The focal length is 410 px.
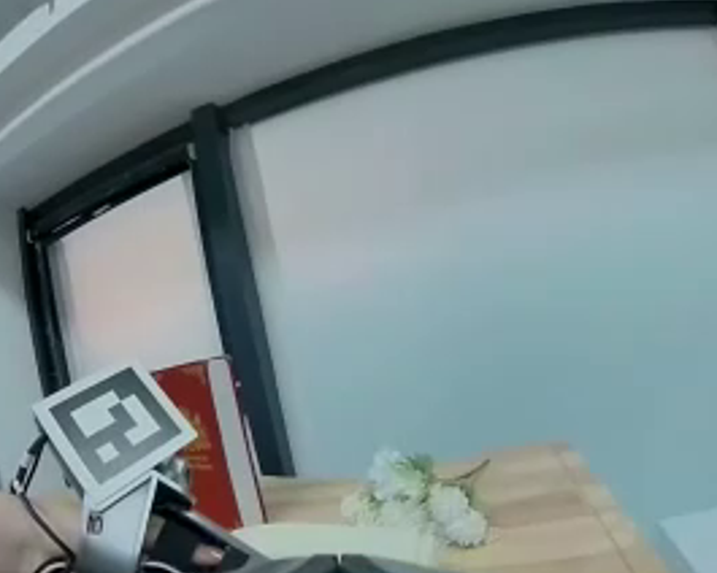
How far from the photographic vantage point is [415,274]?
3.631 ft

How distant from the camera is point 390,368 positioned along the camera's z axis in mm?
1100

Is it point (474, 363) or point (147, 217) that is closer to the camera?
point (474, 363)

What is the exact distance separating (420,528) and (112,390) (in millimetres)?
364

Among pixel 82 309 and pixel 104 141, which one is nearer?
pixel 104 141

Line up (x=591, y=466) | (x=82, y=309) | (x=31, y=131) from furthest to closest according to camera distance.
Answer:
(x=82, y=309) → (x=31, y=131) → (x=591, y=466)

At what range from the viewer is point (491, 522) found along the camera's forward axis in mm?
433

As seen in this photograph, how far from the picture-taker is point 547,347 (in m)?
1.016

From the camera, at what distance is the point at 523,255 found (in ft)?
3.442

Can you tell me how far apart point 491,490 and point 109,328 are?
1.351 metres

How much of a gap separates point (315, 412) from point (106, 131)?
1093 mm

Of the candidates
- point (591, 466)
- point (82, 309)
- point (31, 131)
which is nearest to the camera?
point (591, 466)

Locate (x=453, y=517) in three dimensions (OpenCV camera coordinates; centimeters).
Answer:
(10.5, 24.4, 38.8)

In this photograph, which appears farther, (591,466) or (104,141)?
(104,141)

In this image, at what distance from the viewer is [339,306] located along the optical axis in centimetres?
114.6

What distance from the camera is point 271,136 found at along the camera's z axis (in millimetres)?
1243

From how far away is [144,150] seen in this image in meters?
1.264

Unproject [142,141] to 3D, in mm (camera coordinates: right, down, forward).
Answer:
(-714, -505, 1262)

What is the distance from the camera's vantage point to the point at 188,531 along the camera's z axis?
0.175 metres

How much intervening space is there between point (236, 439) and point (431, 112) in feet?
3.304

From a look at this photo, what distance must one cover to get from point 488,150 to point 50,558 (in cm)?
119.1

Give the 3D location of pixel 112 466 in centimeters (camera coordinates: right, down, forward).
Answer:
(-11.7, 8.2, 16.2)

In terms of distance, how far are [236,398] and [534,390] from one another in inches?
31.30
